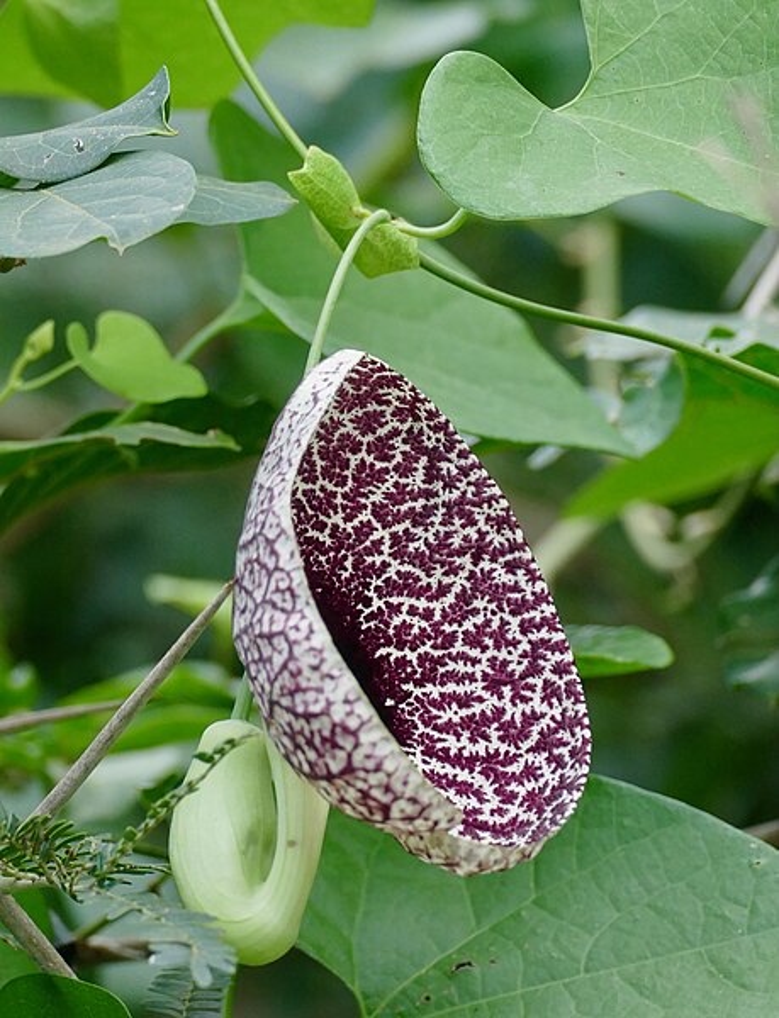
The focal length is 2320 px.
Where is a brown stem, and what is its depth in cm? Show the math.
Pixel: (128, 711)
Edges: (43, 815), (231, 581)
Size in the image = √((231 - 43)² + (815 - 581)²) = 300 px
Actual size ≈ 4.3 cm
Distance from the camera = focal length × actual size / size in the image = 2320 × 4.3 / 300 = 33.3 cm
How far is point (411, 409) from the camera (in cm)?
36.6
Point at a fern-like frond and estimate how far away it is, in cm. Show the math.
Pixel: (187, 996)
Edges: (146, 996), (228, 995)
Size in the image = √((228 - 146)² + (996 - 995)²) = 82 px
Actual size ≈ 1.2 cm
Distance from the camera = focal length × actual size / size in the image = 2320 × 1.2 / 82 = 34.0 cm
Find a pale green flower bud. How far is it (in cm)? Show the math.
Pixel: (248, 844)
Edges: (236, 721), (258, 964)
Size in the image = √((258 - 236)² + (964 - 721)²) = 244 px
Actual size ≈ 3.5 cm
Distance from the camera = focal length × actual size / size in the image = 2320 × 3.5 / 244 = 33.3 cm
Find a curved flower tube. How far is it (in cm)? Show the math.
Pixel: (408, 625)
Edges: (311, 375), (499, 869)
Size in the image = √((499 - 311)² + (869 - 375)²) = 529 px
Actual size ≈ 8.3 cm
Distance from the camera = focal length × actual size / size in the image = 2320 × 8.3 / 529 = 36.4 cm
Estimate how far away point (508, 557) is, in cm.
37.0
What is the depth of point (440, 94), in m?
0.36
